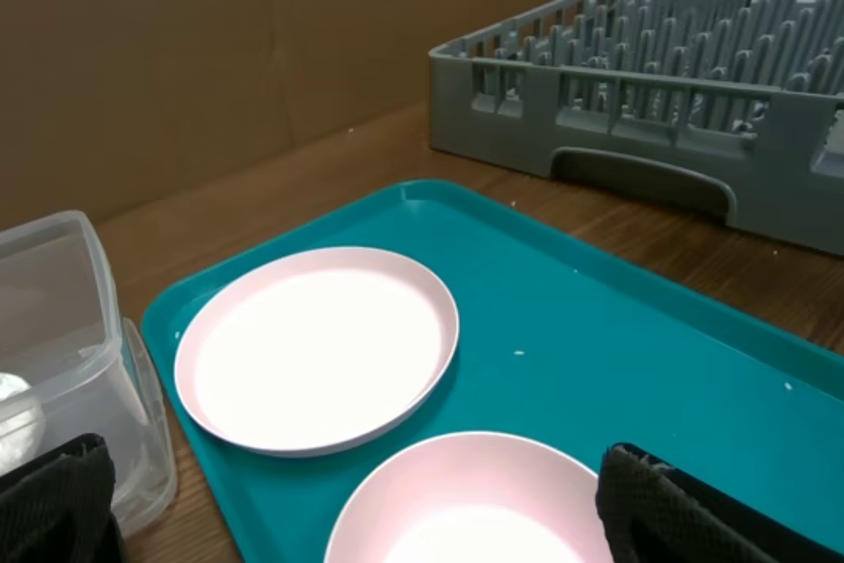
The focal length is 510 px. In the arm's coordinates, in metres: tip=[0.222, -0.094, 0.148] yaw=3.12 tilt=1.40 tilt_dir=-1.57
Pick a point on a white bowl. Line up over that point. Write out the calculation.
White bowl: pixel (479, 498)
Spot straight below the gripper: below the image
Gap right in the image ≈ 0.038 m
Gap up in the image ≈ 0.070 m
Image right, in the arm's axes = (cos(yaw), sin(yaw)) = (cos(3.12), sin(3.12)) = (-1.000, 0.022)
Image up, in the arm's axes = (-sin(yaw), cos(yaw)) = (-0.022, -1.000)
Move = gap right × image right + gap up × image up = 0.038 × (-1.000, 0.022) + 0.070 × (-0.022, -1.000) = (-0.040, -0.069) m
New position = tip + move = (0.222, -0.094) + (-0.040, -0.069) = (0.182, -0.163) m
Distance to move = √((-0.040)² + (-0.069)²) = 0.080 m
Lined up already (within 0.02 m)? 0.080 ≥ 0.02, so no
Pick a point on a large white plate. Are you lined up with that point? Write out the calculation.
Large white plate: pixel (319, 343)
Spot straight below the gripper: below the image
Gap right in the image ≈ -0.046 m
Gap up in the image ≈ 0.200 m
Image right, in the arm's axes = (cos(yaw), sin(yaw)) = (cos(3.12), sin(3.12)) = (-1.000, 0.022)
Image up, in the arm's axes = (-sin(yaw), cos(yaw)) = (-0.022, -1.000)
Move = gap right × image right + gap up × image up = -0.046 × (-1.000, 0.022) + 0.200 × (-0.022, -1.000) = (0.042, -0.201) m
New position = tip + move = (0.222, -0.094) + (0.042, -0.201) = (0.264, -0.295) m
Distance to move = √(0.042² + (-0.201)²) = 0.205 m
Lined up (within 0.02 m)? 0.205 ≥ 0.02, so no
